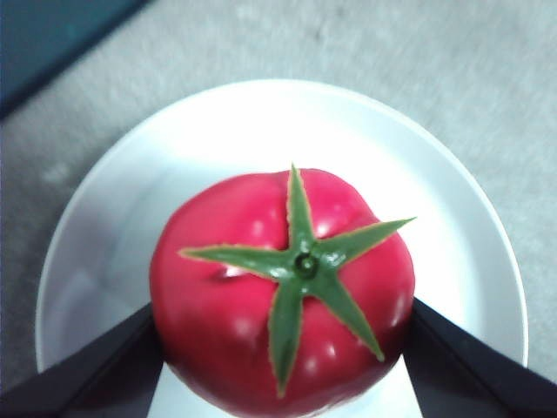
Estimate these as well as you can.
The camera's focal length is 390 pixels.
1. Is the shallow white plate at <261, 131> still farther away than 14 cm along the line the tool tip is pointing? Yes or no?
No
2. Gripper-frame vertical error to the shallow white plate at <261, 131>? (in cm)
4.0 up
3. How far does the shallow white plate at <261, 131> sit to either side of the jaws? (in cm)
1.2 to the left
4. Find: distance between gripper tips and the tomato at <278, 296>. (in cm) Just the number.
2.1
